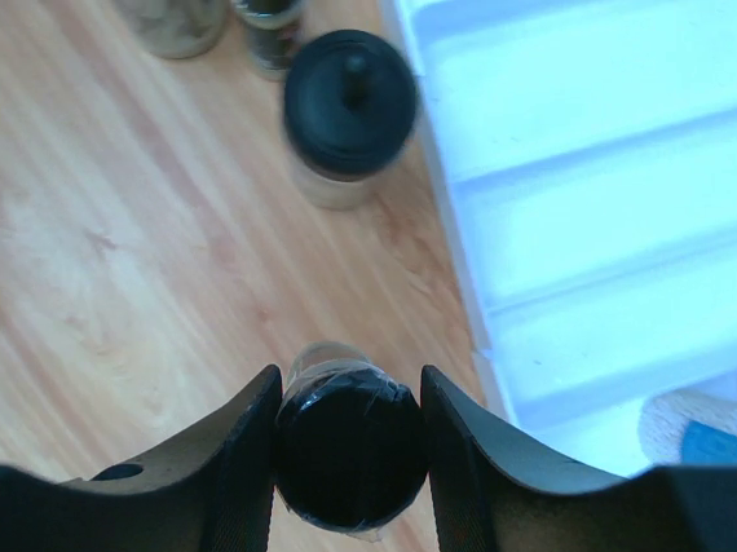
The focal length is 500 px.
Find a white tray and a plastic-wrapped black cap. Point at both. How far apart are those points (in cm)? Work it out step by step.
White tray: pixel (600, 132), depth ≈ 33.5 cm
Plastic-wrapped black cap: pixel (351, 100), depth ≈ 20.6 cm
Difference across the image ≈ 17.0 cm
Depth difference = 33.5 - 20.6 = 12.9 cm
Distance = √(difference across the image² + depth difference²) = √(17.0² + 12.9²) = 21.3 cm
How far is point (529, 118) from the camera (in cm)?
33.0
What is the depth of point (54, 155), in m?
0.307
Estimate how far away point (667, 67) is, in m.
0.338
